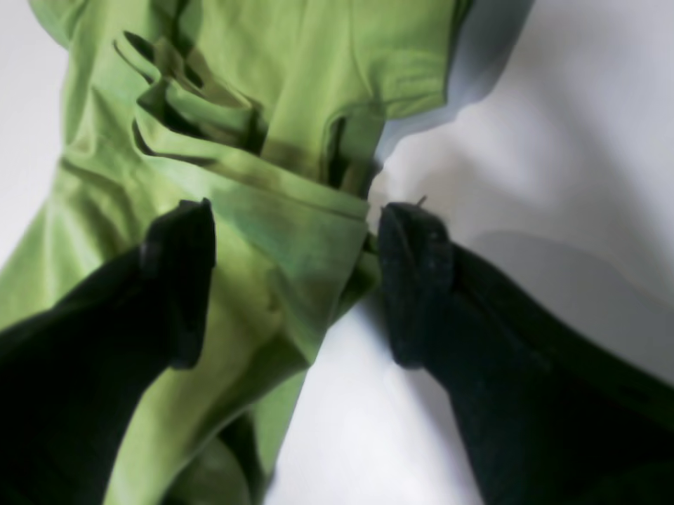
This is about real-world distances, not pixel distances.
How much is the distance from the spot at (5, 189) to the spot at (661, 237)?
13.2in.
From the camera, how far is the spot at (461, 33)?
6.8in.
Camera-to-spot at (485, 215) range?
6.5in.
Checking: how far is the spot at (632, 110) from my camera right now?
6.2in.
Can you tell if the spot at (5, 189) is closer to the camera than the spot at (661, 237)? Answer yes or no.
No.
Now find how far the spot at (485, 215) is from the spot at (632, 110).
2.6in.
